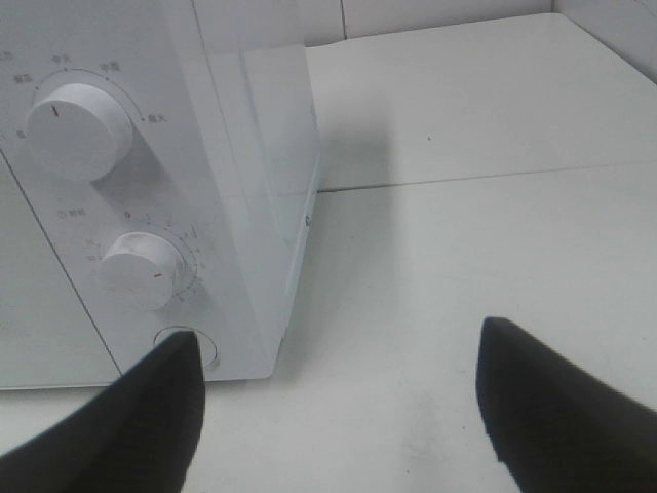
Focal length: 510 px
**Question:** Can you tell how far the spot at pixel 13,288 is from the camera?
[a] 28.1 cm
[b] 59.4 cm
[c] 13.3 cm
[d] 6.3 cm
**Answer:** [a] 28.1 cm

**Question:** how far away is the spot at pixel 299,410 from the spot at pixel 48,162
[a] 7.0 cm
[b] 30.9 cm
[c] 18.8 cm
[d] 11.4 cm
**Answer:** [c] 18.8 cm

**Question:** How far into the scene is the spot at pixel 48,162, counting from the camera?
[a] 39.0 cm
[b] 21.6 cm
**Answer:** [b] 21.6 cm

**Question:** Need depth of the spot at pixel 299,410 from the camera.
[a] 44.8 cm
[b] 30.2 cm
**Answer:** [b] 30.2 cm

**Question:** Estimate the camera's range to the spot at pixel 184,299.
[a] 16.4 cm
[b] 27.1 cm
**Answer:** [b] 27.1 cm

**Question:** Distance from camera: which is greater, the spot at pixel 572,58 or the spot at pixel 139,395?
[a] the spot at pixel 572,58
[b] the spot at pixel 139,395
**Answer:** [a] the spot at pixel 572,58

**Question:** How far from the camera would you say the spot at pixel 136,60 is?
[a] 36.6 cm
[b] 20.5 cm
**Answer:** [b] 20.5 cm

